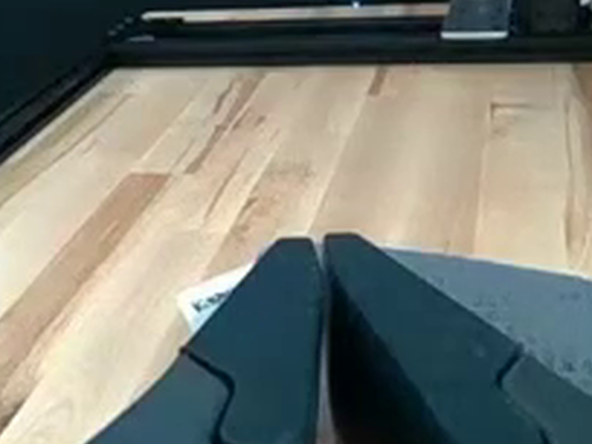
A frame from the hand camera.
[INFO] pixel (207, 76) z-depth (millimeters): 726
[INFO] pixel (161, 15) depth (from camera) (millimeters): 878
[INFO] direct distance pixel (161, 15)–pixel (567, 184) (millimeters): 487
